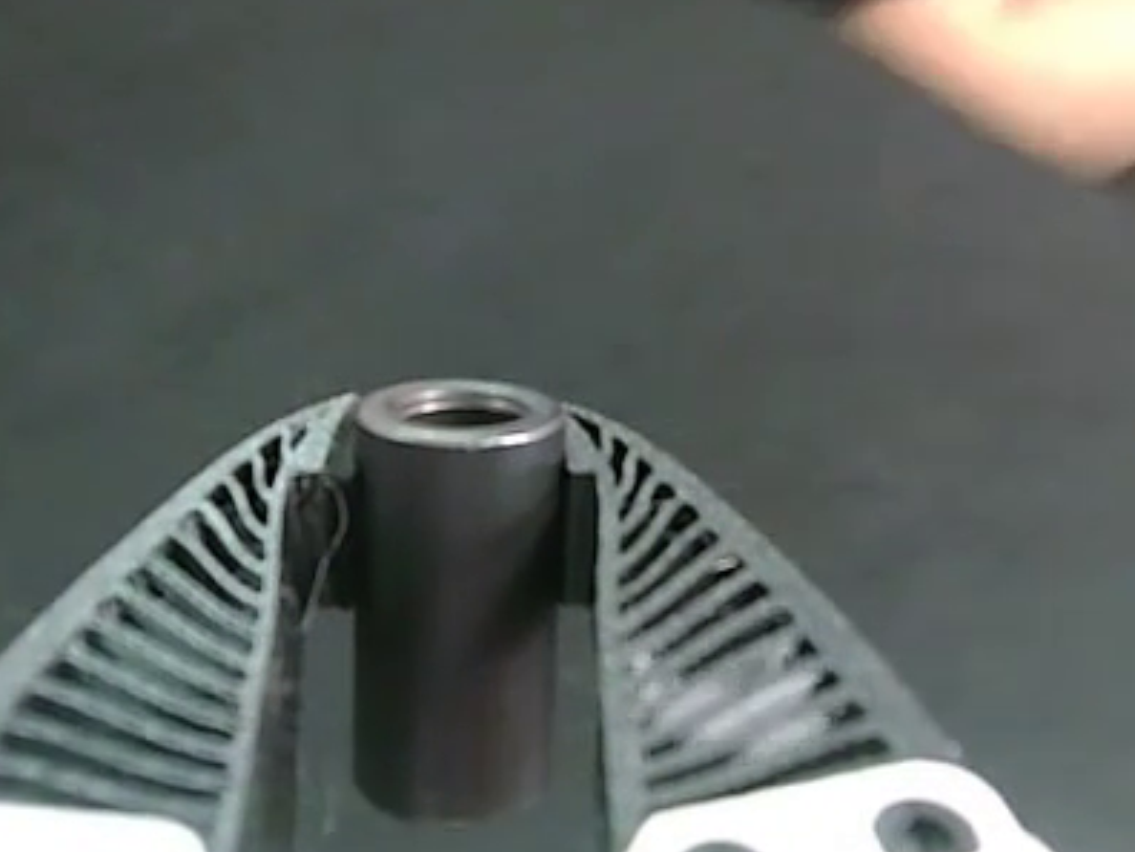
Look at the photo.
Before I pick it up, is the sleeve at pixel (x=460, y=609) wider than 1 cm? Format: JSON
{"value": true}
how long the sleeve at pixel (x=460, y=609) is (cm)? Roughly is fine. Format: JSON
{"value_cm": 4}
